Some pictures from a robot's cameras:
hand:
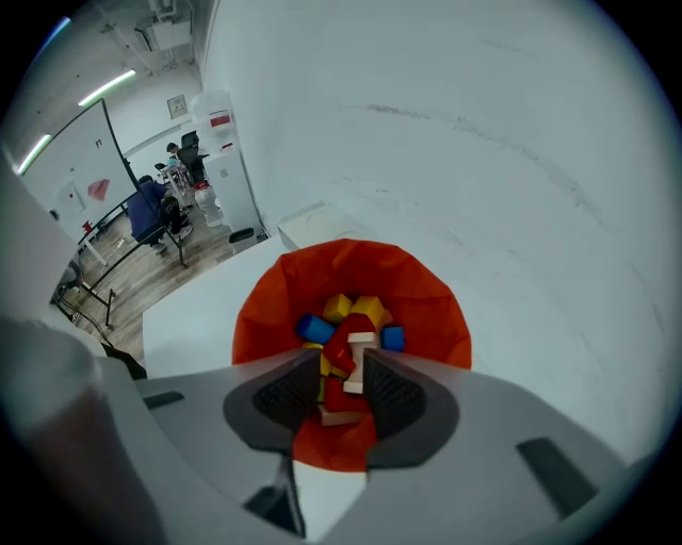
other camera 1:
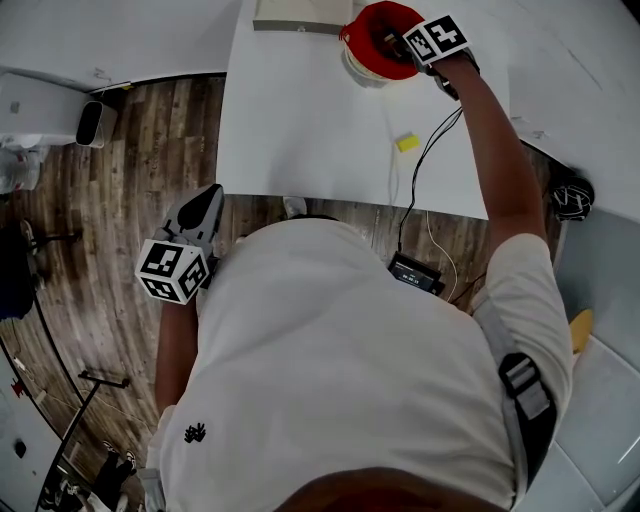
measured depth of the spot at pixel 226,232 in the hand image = 58.6 inches
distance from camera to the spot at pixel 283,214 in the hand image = 28.8 inches
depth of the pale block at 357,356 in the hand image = 6.2 inches
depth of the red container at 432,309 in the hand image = 5.3 inches
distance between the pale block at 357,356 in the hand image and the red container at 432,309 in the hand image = 3.5 inches
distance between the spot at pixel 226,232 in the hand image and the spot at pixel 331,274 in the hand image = 72.6 inches
